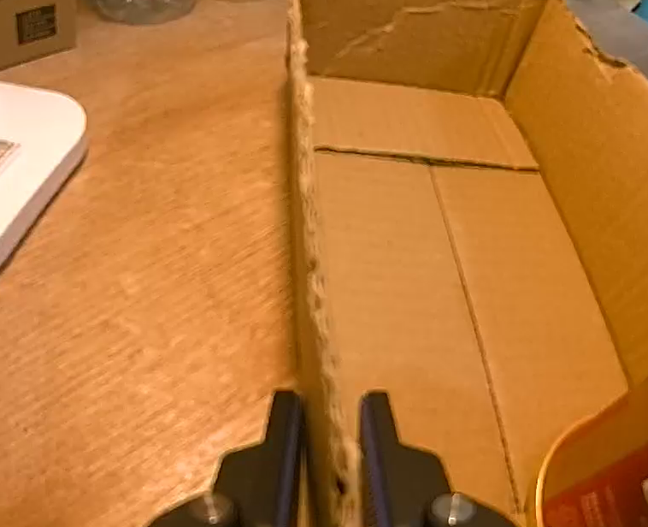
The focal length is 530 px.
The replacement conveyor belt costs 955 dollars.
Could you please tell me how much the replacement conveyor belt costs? 955 dollars
Compare pixel [456, 341] with pixel [41, 494]: which one is closer to the camera? Tell me briefly. Pixel [41, 494] is nearer the lens.
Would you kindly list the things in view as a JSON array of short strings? ["open cardboard box", "wooden surface", "two black gripper fingers", "white object with rounded corner", "red and gold object", "small brown box with dark label", "clear rounded object"]
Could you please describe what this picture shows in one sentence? A gripper's two black fingers straddle the side wall of an empty, open cardboard box on a wooden surface, with a few other items partly visible around the edges.
How far from the camera would you say the shallow brown corrugated cardboard box at [418, 274] is? A rough figure will do. Tell me briefly. Around 17cm.
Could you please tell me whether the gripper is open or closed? Slightly open
Compared with pixel [377, 281], is pixel [71, 488] farther from the camera? (yes/no) no
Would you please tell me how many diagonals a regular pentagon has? A regular pentagon has five diagonals.
